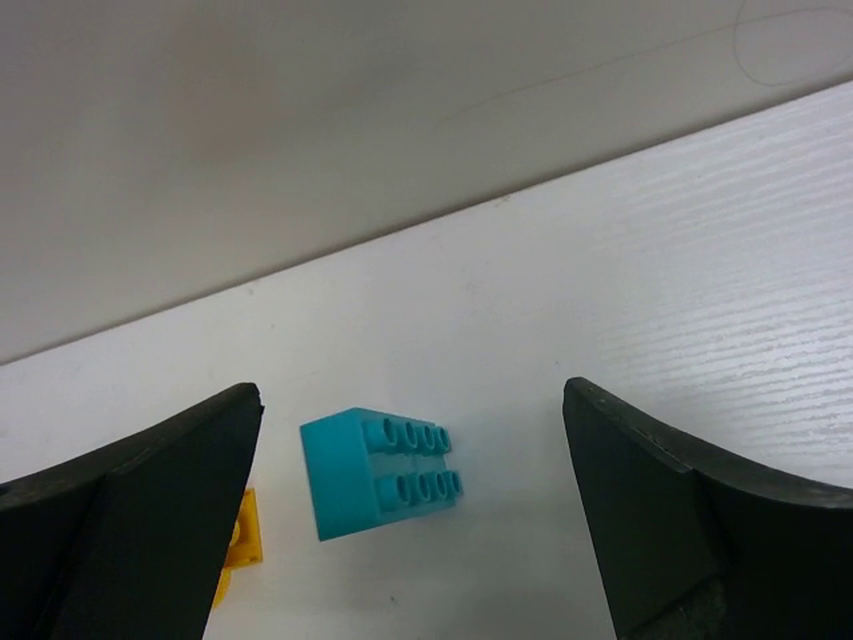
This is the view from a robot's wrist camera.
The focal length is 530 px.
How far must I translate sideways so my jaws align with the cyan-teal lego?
Left 0.8 cm.
